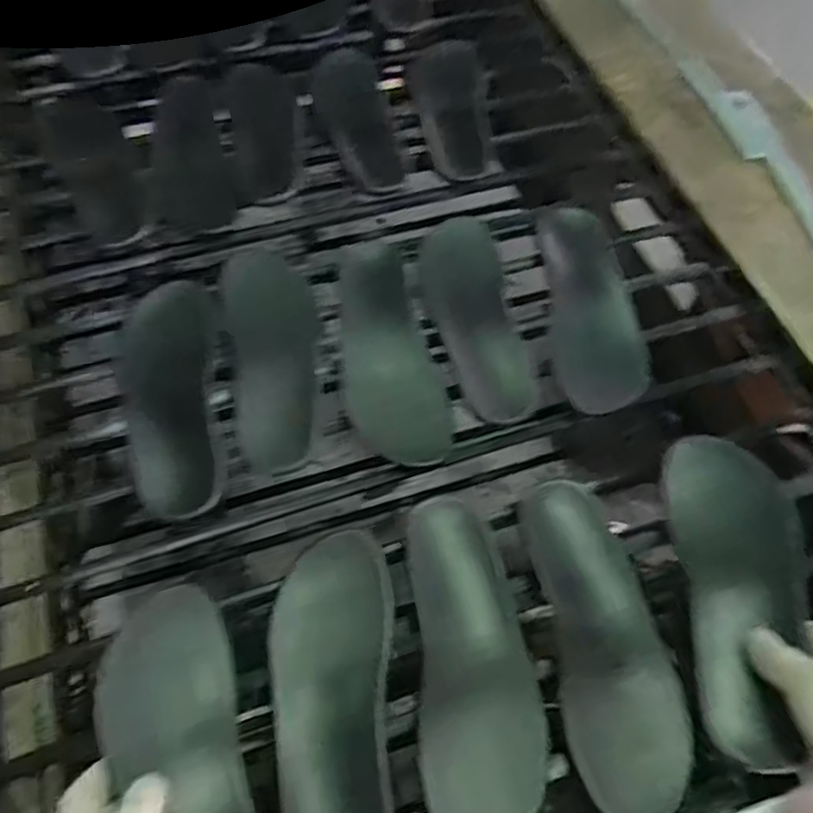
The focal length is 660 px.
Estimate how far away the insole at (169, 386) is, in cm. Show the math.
Edges: (163, 284), (175, 521)
Real size ≈ 21.7 cm
Size in the image = √((175 − 163)² + (521 − 284)²) = 237 px
Distance = focal length × real size ÷ size in the image = 660 × 21.7 ÷ 237 = 60.4 cm
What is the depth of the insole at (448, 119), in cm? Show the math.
Edges: (433, 45), (473, 179)
Real size ≈ 17.6 cm
Size in the image = √((473 − 433)² + (179 − 45)²) = 140 px
Distance = focal length × real size ÷ size in the image = 660 × 17.6 ÷ 140 = 83.0 cm
